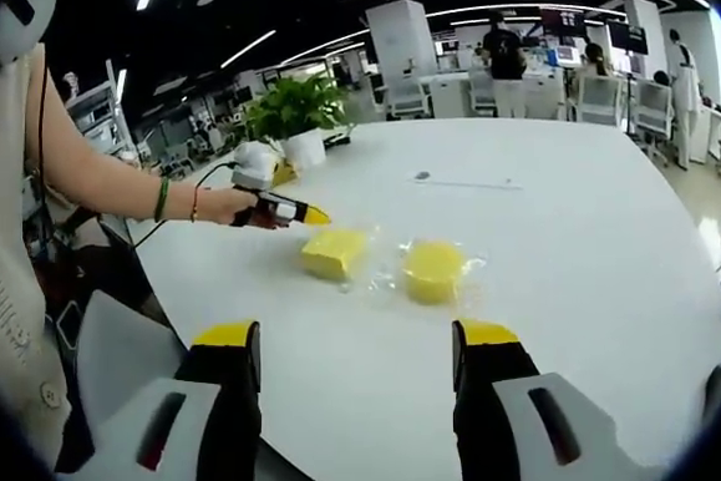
Query: Interpolating halfway from the potted plant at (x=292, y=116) toward the rounded yellow silicone block at (x=435, y=263), is the new point to the left or right of where you started?
Result: right
Query: In a depth image where larger numbers mean farther from the camera, which would have the larger value, the square yellow block at (x=333, y=253) or the potted plant?
Result: the potted plant
Query: If a robot cleared objects in order of distance from the camera, nearest first, would the rounded yellow silicone block at (x=435, y=263) be cleared before the potted plant?
Result: yes
Query: Suppose the image is mirrored top-to-bottom; is the potted plant then positioned lower in it than the rounded yellow silicone block at (x=435, y=263)?
Result: yes
Query: Which way would a fan aimed from the potted plant at the rounded yellow silicone block at (x=435, y=263) push the air, right or left as seen by the camera?
Result: right
